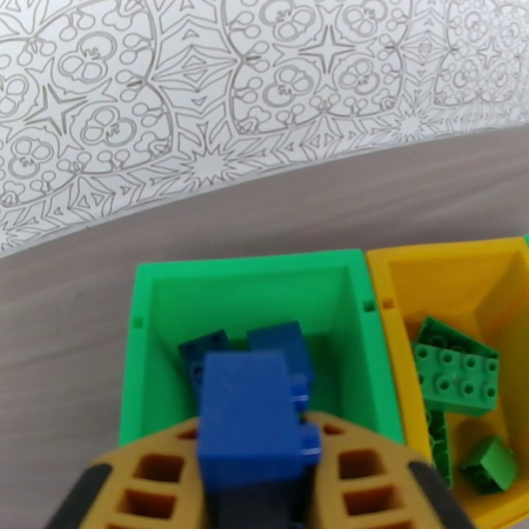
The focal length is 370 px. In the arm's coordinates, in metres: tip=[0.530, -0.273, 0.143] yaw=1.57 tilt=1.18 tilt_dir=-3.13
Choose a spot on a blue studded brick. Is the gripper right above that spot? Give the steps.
Blue studded brick: at (252, 404)
Going straight down, the gripper lands at: (259, 431)
Offset right in the image ≈ -0.002 m
Offset up in the image ≈ 0.000 m
Image right, in the arm's axes = (cos(yaw), sin(yaw)) = (cos(1.57), sin(1.57)) = (0.001, 1.000)
Image up, in the arm's axes = (-sin(yaw), cos(yaw)) = (-1.000, 0.001)
Move = offset right × image right + offset up × image up = -0.002 × (0.001, 1.000) + 0.000 × (-1.000, 0.001) = (0.000, -0.002) m
New position = tip + move = (0.530, -0.273) + (0.000, -0.002) = (0.530, -0.275) m
Length of the move = √(0.000² + (-0.002)²) = 0.002 m
Lined up (within 0.02 m)? 0.002 < 0.02, so yes
